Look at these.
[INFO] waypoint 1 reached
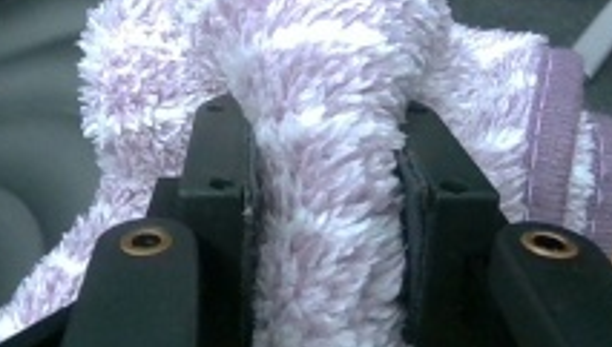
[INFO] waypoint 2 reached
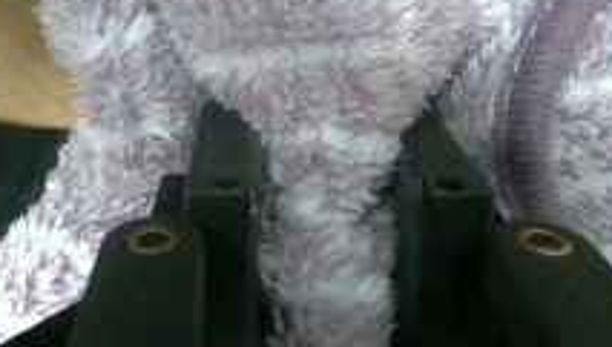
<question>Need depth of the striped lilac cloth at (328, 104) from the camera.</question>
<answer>It's roughly 9.4 centimetres from the lens.</answer>
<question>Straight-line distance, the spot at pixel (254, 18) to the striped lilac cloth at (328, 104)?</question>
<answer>approx 1.9 centimetres</answer>
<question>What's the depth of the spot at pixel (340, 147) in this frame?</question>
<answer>Looks like 9.2 centimetres.</answer>
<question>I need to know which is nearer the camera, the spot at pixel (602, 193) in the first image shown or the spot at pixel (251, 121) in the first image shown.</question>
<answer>the spot at pixel (251, 121) in the first image shown</answer>
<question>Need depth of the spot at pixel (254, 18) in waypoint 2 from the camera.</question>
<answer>Approximately 9.8 centimetres.</answer>
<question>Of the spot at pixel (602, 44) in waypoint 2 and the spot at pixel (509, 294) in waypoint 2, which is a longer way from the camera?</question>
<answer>The spot at pixel (602, 44) in waypoint 2, it's more distant.</answer>
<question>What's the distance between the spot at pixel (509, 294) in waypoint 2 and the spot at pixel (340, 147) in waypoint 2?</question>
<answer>Looks like 3.3 centimetres.</answer>
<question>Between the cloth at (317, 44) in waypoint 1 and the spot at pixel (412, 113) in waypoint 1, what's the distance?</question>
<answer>Around 1.9 centimetres, point to point.</answer>
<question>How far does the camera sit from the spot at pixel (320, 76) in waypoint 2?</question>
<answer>About 9.5 centimetres.</answer>
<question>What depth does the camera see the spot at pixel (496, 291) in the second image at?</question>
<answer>7.2 centimetres from the camera.</answer>
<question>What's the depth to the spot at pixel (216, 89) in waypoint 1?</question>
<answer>11.5 centimetres.</answer>
